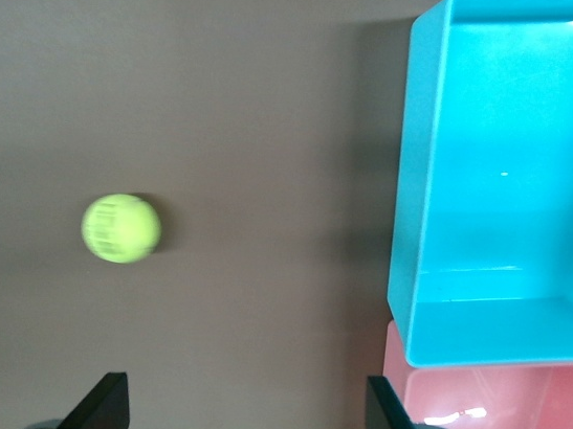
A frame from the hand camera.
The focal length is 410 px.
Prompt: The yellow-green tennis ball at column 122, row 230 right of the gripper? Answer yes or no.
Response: no

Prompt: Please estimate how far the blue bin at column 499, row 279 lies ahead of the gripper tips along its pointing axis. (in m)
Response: 0.301 meters

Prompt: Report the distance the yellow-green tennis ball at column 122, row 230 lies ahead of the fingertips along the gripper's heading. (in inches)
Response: 8.8 inches

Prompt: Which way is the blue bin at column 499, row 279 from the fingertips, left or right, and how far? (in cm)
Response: 27.2 centimeters to the right

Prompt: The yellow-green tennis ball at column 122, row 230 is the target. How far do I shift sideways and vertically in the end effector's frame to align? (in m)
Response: 0.133 meters to the left, 0.040 meters up

